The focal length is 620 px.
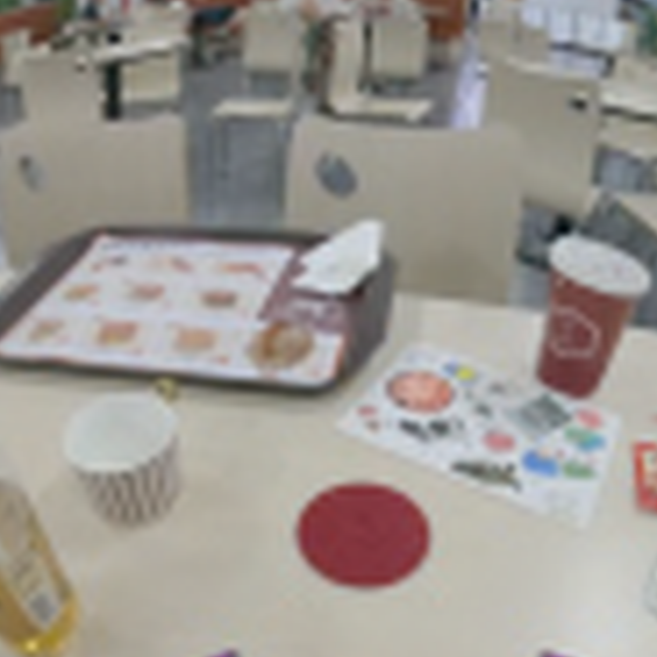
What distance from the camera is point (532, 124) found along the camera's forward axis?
5.566 feet

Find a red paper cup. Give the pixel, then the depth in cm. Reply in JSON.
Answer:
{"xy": [589, 317], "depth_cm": 48.4}

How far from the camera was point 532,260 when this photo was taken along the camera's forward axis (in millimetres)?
2397

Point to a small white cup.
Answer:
(124,467)

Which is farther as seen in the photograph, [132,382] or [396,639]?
[132,382]

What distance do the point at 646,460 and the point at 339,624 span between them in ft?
0.957

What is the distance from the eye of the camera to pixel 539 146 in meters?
1.717

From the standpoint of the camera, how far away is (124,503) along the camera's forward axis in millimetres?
385

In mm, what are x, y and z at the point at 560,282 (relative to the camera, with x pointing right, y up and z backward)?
(189, 43, -490)

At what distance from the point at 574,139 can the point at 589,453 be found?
1.458m

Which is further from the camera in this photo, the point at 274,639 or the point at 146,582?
the point at 146,582

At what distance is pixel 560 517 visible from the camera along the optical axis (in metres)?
0.413

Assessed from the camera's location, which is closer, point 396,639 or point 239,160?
point 396,639

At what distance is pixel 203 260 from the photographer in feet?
2.382

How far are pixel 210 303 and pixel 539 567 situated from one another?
0.417 meters

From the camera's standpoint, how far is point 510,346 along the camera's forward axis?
1.963 ft

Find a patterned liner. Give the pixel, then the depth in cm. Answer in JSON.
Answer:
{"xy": [182, 310], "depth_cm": 63.2}

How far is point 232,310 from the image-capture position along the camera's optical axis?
0.630 meters

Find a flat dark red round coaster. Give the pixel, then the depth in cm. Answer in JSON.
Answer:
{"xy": [367, 539], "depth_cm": 39.7}

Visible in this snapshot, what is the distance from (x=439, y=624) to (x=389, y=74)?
3875 millimetres

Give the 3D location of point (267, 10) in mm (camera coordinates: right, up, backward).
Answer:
(-425, 2027, -3564)
